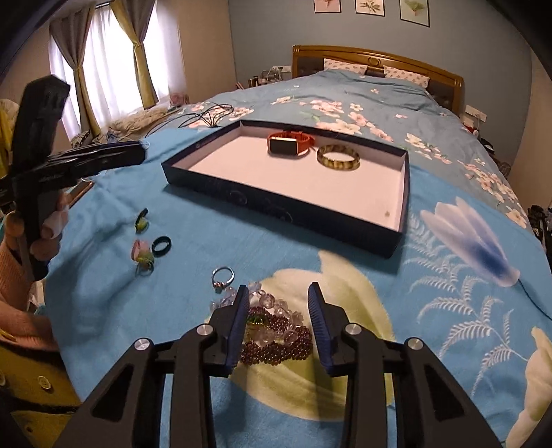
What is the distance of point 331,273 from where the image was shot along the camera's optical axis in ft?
0.525

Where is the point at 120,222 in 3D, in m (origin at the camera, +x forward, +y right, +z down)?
(0.219, -0.203, -0.021)

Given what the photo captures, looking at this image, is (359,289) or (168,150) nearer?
(359,289)

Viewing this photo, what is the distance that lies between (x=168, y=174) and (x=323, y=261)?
0.231m

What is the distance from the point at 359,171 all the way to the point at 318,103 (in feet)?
1.904

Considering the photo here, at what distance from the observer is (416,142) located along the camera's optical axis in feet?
1.958

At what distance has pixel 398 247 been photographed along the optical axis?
17.2 cm

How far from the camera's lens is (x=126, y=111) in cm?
164.6

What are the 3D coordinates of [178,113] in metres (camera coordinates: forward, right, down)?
(0.934, -0.549, -0.694)

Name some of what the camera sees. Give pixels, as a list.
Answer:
- silver ring [222,277]

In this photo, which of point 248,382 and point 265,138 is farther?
point 265,138

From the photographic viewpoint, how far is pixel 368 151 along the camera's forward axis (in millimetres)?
275

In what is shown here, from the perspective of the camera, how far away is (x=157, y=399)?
4.9 cm

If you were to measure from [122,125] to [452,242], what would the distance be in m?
2.464

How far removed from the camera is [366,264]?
163mm

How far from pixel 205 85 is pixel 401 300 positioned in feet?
9.466

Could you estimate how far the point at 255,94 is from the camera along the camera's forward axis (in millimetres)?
1055

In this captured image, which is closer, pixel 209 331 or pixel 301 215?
pixel 209 331
